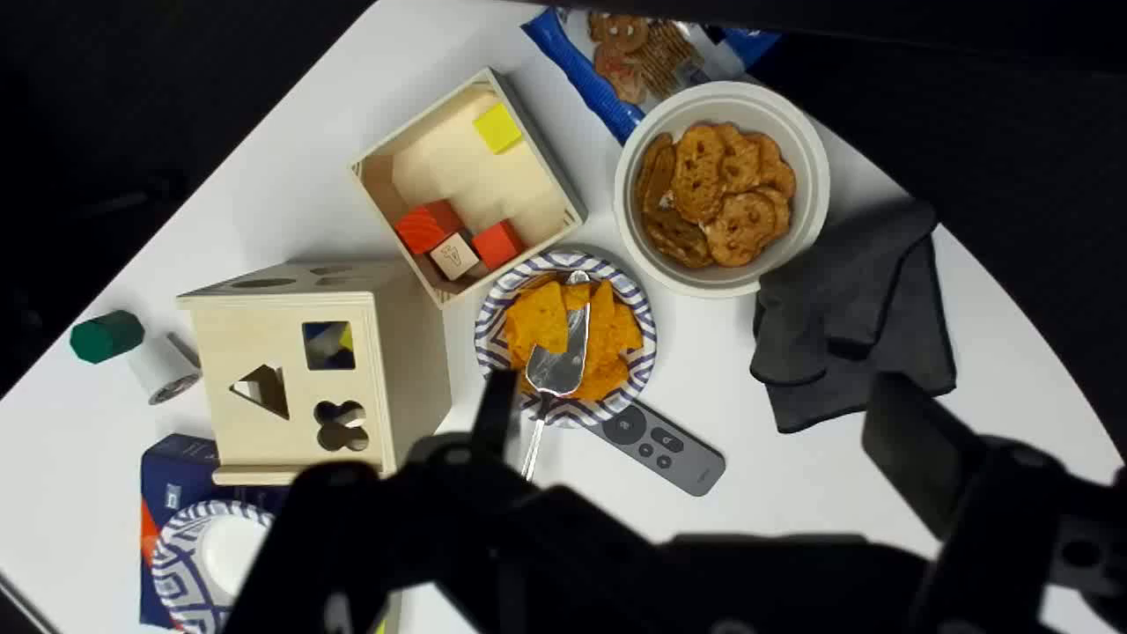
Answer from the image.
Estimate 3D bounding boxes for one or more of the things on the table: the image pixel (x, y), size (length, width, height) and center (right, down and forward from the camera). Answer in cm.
white bowl: [751, 107], [15.4, 14.7, 5.3], [11.6, -9.8, 49.4] cm

